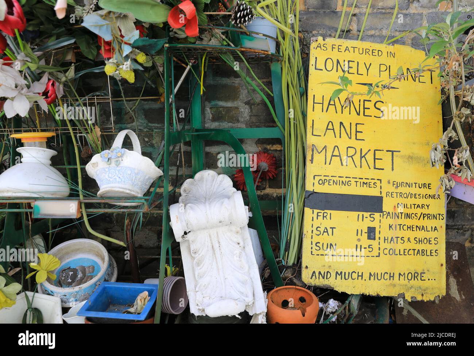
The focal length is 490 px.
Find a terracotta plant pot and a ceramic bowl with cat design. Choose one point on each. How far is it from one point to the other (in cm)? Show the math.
Terracotta plant pot: pixel (142, 322), depth ≈ 133.1 cm
Ceramic bowl with cat design: pixel (79, 271), depth ≈ 152.5 cm
Offset across the image ≈ 25.7 cm
Depth offset = 152.5 − 133.1 = 19.4 cm
Total distance = √(offset across the image² + depth offset²) = √(25.7² + 19.4²) = 32.2 cm
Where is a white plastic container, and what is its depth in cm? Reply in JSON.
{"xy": [264, 30], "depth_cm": 149.2}
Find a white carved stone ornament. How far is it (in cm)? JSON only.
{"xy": [216, 247], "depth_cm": 137.5}
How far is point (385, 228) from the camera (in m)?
1.51
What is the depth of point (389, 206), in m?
1.51
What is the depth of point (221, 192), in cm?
145.4
